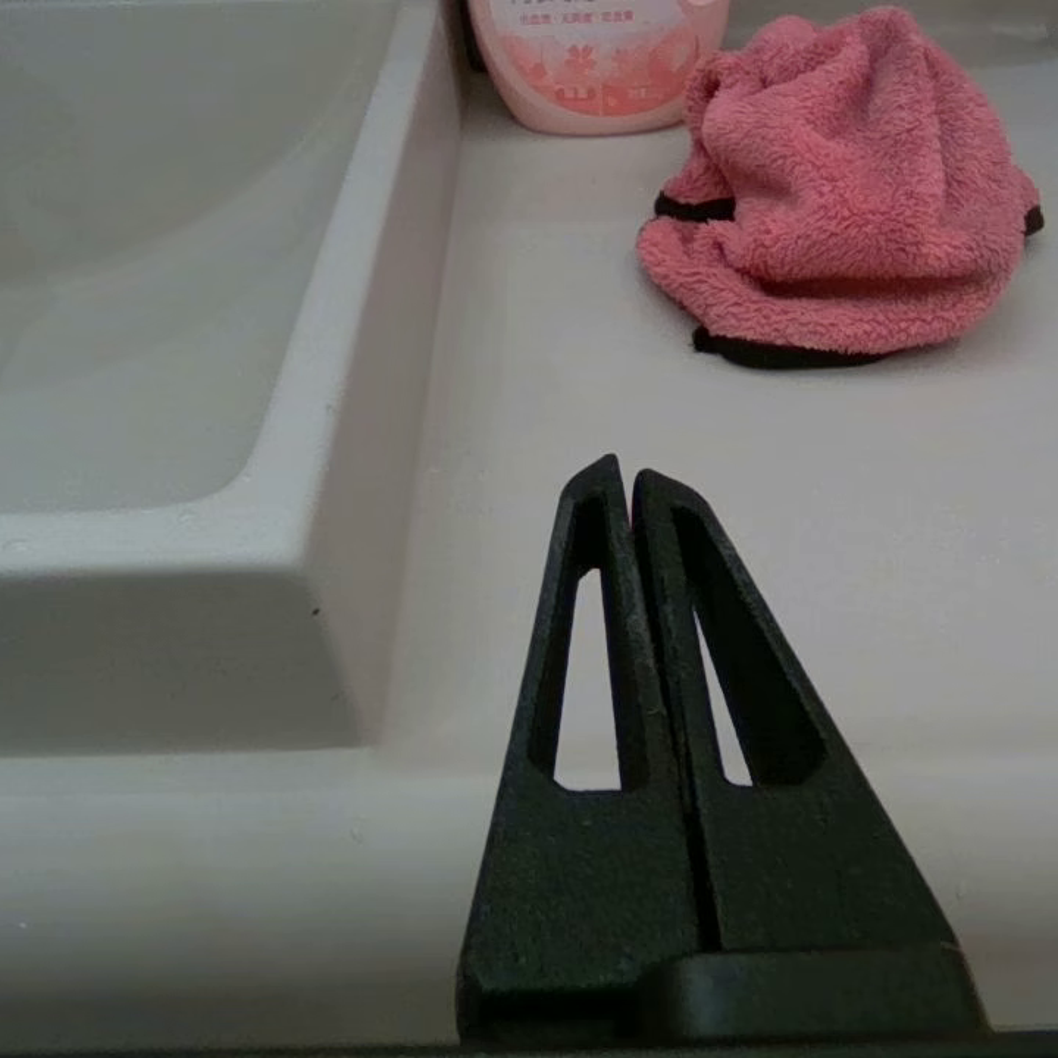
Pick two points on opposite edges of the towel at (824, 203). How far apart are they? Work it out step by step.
Physical span ≈ 12.2 cm
Endpoints: (665, 298), (991, 105)
Apparent span = √((991 - 665)² + (298 - 105)²) = 379 px
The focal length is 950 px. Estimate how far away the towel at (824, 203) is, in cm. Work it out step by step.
Distance = focal length · physical span / apparent span = 950 · 12.2 / 379 = 30.6 cm
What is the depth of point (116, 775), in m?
0.203
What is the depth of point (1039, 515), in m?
0.252
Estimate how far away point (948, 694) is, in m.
0.216
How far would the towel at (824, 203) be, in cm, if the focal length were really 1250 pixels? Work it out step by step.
Distance = focal length · physical span / apparent span = 1250 · 12.2 / 379 = 40.2 cm
